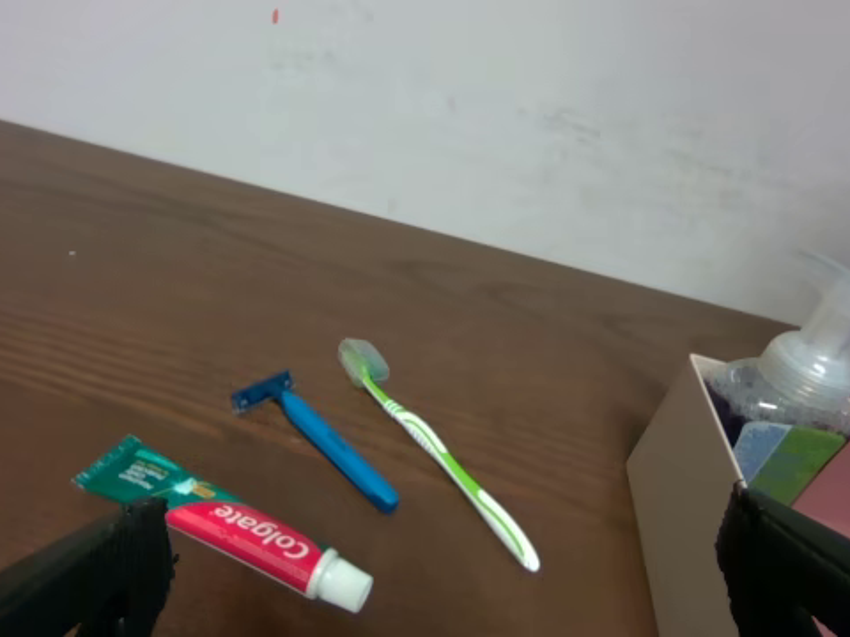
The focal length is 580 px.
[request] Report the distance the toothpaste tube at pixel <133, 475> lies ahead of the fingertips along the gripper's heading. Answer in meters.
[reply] About 0.142 meters along the axis.
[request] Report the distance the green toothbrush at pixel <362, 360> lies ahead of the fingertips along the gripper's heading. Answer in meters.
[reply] About 0.263 meters along the axis.
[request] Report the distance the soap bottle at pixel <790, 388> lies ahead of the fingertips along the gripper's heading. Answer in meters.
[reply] About 0.172 meters along the axis.
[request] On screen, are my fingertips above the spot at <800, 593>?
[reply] Yes.
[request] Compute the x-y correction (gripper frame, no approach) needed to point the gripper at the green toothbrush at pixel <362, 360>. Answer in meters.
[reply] It's 0.049 meters left and 0.121 meters down.
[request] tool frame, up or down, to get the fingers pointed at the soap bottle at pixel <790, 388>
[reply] Move down.
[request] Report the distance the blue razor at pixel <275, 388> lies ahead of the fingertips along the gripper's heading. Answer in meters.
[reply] About 0.222 meters along the axis.
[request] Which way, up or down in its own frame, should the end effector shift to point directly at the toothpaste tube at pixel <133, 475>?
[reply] It's down in the gripper's frame.
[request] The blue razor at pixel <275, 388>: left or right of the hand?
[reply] Left!
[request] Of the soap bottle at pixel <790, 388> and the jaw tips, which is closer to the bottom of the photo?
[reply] The jaw tips are closer to the bottom edge than the soap bottle at pixel <790, 388>.
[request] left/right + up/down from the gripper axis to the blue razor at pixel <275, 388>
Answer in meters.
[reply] You'd move 0.096 meters left and 0.117 meters down.
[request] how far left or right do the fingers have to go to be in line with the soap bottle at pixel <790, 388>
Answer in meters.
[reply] 0.178 meters right, approximately.
